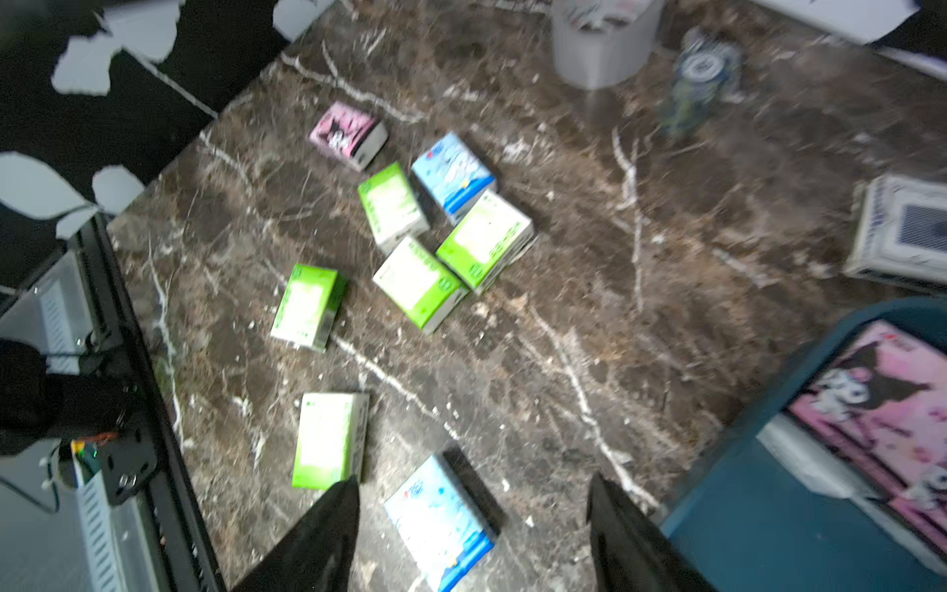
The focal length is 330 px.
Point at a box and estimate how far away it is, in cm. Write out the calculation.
Position in the image: (416, 280)
Edge pixels: (388, 257), (449, 312)
Size in pixels = √((449 - 388)² + (312 - 257)²) = 82 px
Real size ≈ 7.6 cm
Distance from the camera = focal length · real size / size in pixels = 330 · 7.6 / 82 = 30.6 cm
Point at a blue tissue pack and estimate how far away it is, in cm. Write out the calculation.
Position in the image: (445, 531)
Edge pixels: (407, 546), (471, 502)
Size in pixels = √((471 - 407)² + (546 - 502)²) = 78 px
Real size ≈ 5.6 cm
Distance from the camera = focal length · real size / size in pixels = 330 · 5.6 / 78 = 23.7 cm
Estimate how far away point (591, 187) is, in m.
0.311
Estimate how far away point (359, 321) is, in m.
0.339
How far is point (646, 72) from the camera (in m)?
0.326
